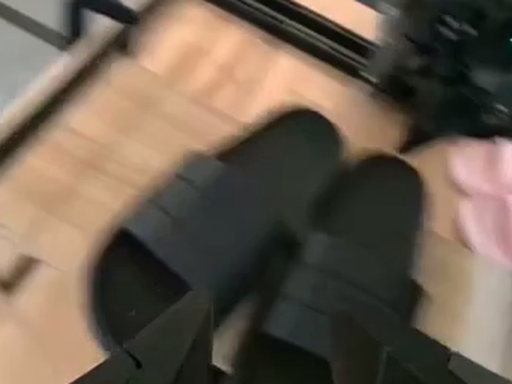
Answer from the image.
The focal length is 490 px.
Confirm or deny: the strap near (206,222) is wider than 5 cm. Format: JSON
Answer:
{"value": true}
What is the Euclidean distance between the protruding pink slide near (499,165) and the strap near (206,222), in centimeters? Format: JSON
Answer:
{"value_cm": 51.0}
Need to know the nearer one: the black slide near (349,270) or the protruding pink slide near (499,165). Format: JSON
Answer:
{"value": "black slide"}
